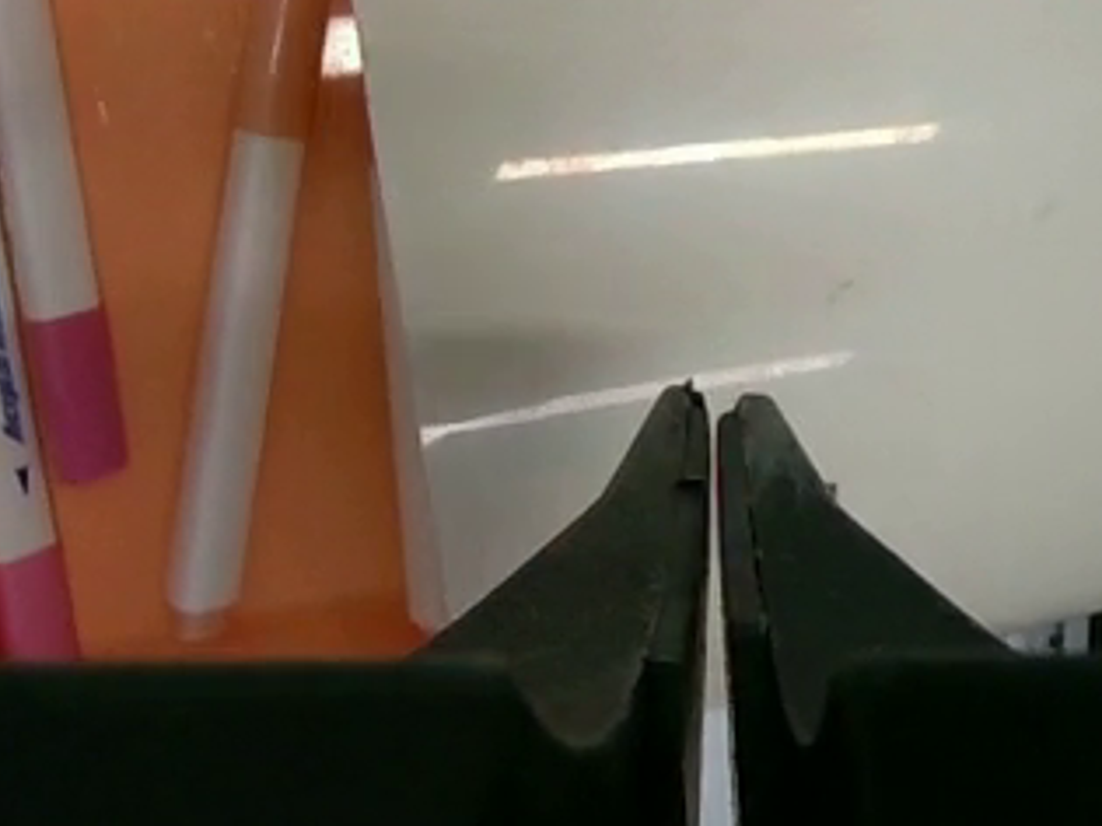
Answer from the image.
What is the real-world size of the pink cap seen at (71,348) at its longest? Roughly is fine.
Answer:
3 cm
